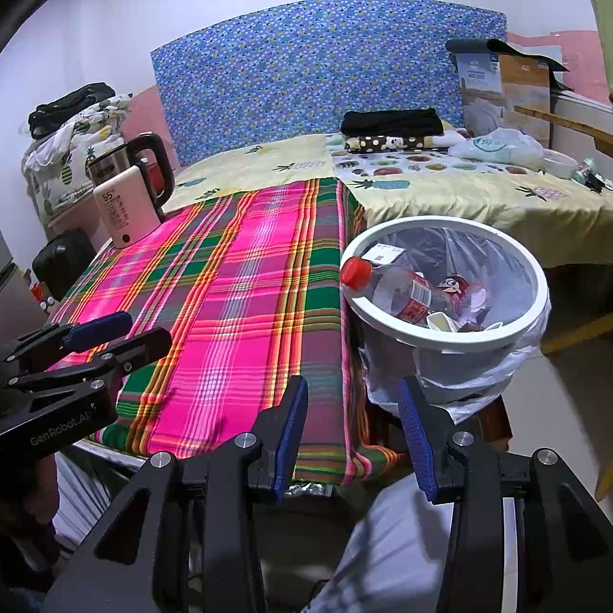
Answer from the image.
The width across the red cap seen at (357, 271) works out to 0.028 m.
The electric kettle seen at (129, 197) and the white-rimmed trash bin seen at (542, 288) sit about 0.723 m from each other.
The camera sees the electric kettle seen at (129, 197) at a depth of 0.444 m.
